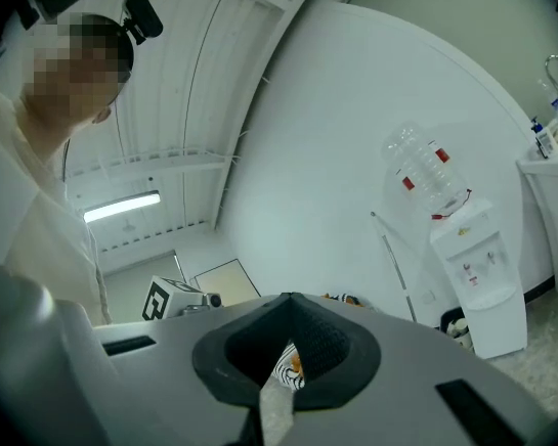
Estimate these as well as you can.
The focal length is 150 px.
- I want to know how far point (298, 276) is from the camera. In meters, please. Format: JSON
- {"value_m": 1.71}
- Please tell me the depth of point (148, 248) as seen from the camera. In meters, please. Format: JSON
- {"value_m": 2.72}
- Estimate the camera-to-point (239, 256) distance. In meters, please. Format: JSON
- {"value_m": 2.99}
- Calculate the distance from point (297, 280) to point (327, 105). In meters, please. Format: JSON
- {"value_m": 1.75}
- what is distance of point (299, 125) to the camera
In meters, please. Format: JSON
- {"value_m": 1.19}
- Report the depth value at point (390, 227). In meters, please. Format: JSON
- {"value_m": 0.85}
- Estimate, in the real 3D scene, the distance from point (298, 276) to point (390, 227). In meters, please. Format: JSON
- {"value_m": 1.15}
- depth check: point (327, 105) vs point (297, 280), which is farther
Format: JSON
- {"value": "point (297, 280)"}
